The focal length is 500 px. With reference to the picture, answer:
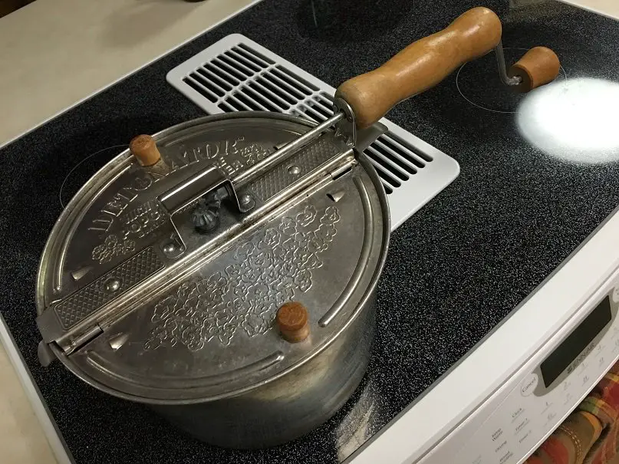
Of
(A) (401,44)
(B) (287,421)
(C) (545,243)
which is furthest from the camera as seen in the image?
(A) (401,44)

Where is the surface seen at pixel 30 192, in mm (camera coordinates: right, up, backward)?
(-374, 53, -673)

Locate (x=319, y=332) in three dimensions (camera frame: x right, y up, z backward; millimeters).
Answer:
(7, -74, -369)

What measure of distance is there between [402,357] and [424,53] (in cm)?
31

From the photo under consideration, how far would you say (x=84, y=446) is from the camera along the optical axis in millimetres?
479

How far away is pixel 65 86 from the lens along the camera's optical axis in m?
0.80

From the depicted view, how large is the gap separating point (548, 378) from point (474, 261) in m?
0.14

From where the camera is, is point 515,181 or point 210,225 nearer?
point 210,225

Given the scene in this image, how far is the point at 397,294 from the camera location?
0.52 meters

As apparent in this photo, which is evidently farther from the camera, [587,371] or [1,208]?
[1,208]

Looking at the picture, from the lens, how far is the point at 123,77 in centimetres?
79

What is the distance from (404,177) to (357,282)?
24 cm

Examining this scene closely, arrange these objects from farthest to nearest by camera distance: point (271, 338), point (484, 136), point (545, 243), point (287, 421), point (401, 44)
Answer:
point (401, 44) > point (484, 136) > point (545, 243) > point (287, 421) > point (271, 338)

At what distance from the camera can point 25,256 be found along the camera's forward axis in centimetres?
61

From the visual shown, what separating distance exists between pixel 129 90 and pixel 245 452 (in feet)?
1.85

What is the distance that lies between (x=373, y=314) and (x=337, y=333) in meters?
0.12

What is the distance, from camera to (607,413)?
67 centimetres

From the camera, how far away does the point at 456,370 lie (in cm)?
46

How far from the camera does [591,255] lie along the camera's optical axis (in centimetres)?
50

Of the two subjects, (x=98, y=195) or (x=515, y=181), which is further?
(x=515, y=181)

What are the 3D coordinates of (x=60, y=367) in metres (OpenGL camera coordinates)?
(-0.26, -0.14, -0.53)

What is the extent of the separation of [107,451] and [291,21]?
2.22ft

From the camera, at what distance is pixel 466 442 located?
18.3 inches
